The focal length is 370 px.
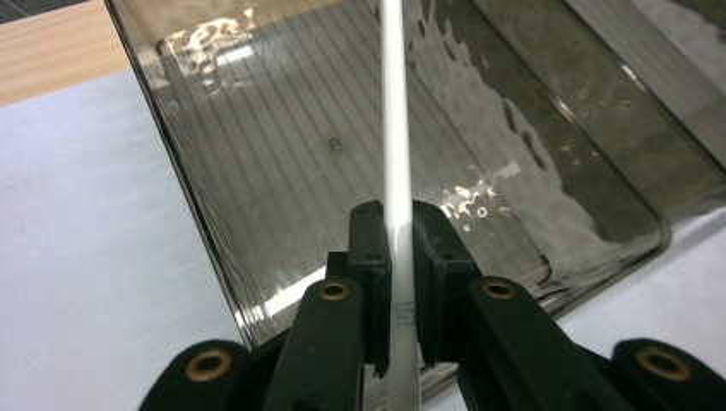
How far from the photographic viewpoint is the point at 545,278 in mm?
203

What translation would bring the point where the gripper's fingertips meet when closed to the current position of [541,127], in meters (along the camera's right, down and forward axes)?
(0.073, -0.043, 0.059)

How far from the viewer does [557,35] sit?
0.614ft

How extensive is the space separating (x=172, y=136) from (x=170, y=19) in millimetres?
152

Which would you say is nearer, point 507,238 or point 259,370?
point 259,370

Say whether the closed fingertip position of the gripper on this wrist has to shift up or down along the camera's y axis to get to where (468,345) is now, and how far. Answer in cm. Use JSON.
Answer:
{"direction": "down", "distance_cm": 2.1}

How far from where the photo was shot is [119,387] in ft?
0.566

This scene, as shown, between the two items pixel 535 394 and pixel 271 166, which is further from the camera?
pixel 271 166

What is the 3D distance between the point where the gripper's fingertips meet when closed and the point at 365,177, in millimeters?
109

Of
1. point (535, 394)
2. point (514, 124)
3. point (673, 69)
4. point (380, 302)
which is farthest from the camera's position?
point (673, 69)

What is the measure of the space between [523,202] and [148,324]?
0.693 feet

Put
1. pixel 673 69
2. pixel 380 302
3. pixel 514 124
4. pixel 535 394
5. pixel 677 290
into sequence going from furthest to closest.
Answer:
pixel 673 69 > pixel 677 290 > pixel 514 124 > pixel 380 302 > pixel 535 394

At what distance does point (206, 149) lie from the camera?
219mm

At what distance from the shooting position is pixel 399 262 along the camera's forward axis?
94 millimetres

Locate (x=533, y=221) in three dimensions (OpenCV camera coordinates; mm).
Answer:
(99, 10, 213)

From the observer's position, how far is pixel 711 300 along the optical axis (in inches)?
8.14

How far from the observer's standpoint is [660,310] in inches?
7.99

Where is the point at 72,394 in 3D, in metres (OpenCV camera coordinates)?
(-0.133, 0.088, 0.170)

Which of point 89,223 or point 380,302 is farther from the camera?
point 89,223

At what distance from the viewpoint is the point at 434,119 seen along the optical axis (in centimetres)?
23.5

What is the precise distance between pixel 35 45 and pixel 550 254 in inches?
14.57

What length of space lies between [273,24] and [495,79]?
16.2 cm

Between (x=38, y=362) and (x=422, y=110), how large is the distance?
24.3cm

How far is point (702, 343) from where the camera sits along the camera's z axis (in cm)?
19.8

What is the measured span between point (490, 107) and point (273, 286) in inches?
5.84

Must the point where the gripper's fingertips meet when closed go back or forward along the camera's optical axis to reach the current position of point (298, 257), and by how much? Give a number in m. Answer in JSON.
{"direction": "forward", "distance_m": 0.086}

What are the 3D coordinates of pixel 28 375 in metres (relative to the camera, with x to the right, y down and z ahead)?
(-0.155, 0.080, 0.172)
